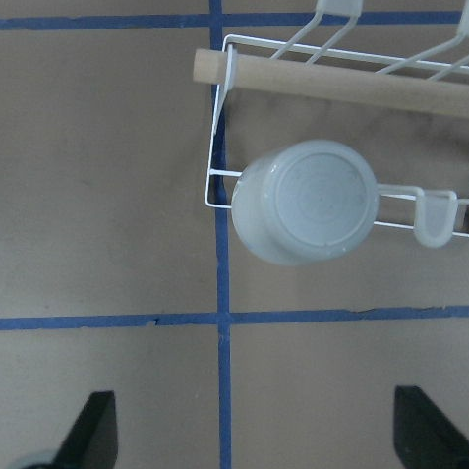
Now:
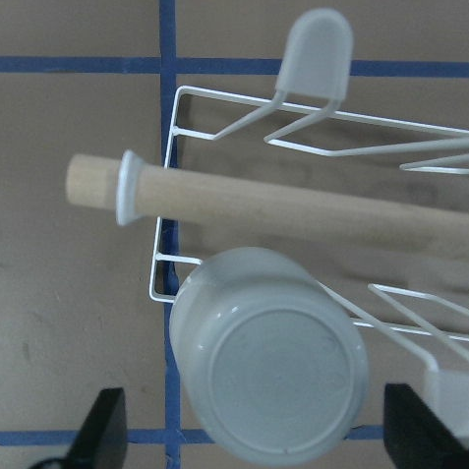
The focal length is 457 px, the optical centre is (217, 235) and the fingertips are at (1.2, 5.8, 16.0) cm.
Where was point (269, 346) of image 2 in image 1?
[314, 177]
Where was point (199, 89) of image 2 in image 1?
[241, 37]
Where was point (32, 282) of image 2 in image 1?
[111, 197]
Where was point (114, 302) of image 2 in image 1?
[176, 211]
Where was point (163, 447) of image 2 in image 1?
[216, 327]
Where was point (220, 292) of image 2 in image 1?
[279, 152]
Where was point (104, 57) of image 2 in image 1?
[166, 15]
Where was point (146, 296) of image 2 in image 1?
[202, 204]
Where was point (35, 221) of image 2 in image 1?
[114, 147]
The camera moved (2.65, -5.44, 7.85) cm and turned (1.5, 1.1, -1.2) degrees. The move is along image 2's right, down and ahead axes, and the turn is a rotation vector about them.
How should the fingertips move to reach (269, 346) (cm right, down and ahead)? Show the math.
Match in image 1: (314, 177)
Lens distortion: small
Without the rotation = (314, 177) rotated by (-1.5, -1.1, 1.2) degrees = (306, 191)
Parallax in y = 191 − 346 = -155 px
Pixels from centre = 191 − 235 = -44 px
Depth = (focal length × move down − pixels from centre × move ahead) / parallax = (457 × (-5.44) − (-44) × 7.85) / (-155) = (-2486.08 − (-345.4)) / (-155) = -2140.68 / (-155) = 13.8 cm
Right of the camera = (x − centre x) × depth / focal length = (269 − 217) × 13.8 / 457 = 1.6 cm
Down from the camera = (y − centre y) × depth / focal length = (346 − 235) × 13.8 / 457 = 3.4 cm
Offset = (right, down, depth) − fingertips = (1.6, 3.4, 13.8) − (1.2, 5.8, 16.0) = (0.4, -2.4, -2.2) cm
Between the fingers? no
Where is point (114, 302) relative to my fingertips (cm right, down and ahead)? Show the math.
Match in image 1: (176, 211)
Lens distortion: small
Without the rotation = (176, 211) rotated by (-1.5, -1.1, 1.2) degrees = (168, 222)
Parallax in y = 222 − 302 = -80 px
Pixels from centre = 222 − 235 = -13 px
Depth = (focal length × move down − pixels from centre × move ahead) / parallax = (457 × (-5.44) − (-13) × 7.85) / (-80) = (-2486.08 − (-102.05)) / (-80) = -2384.03 / (-80) = 29.8 cm
Right of the camera = (x − centre x) × depth / focal length = (114 − 217) × 29.8 / 457 = -6.7 cm
Down from the camera = (y − centre y) × depth / focal length = (302 − 235) × 29.8 / 457 = 4.4 cm
Offset = (right, down, depth) − fingertips = (-6.7, 4.4, 29.8) − (1.2, 5.8, 16.0) = (-7.9, -1.4, 13.8) cm
Between the fingers? no
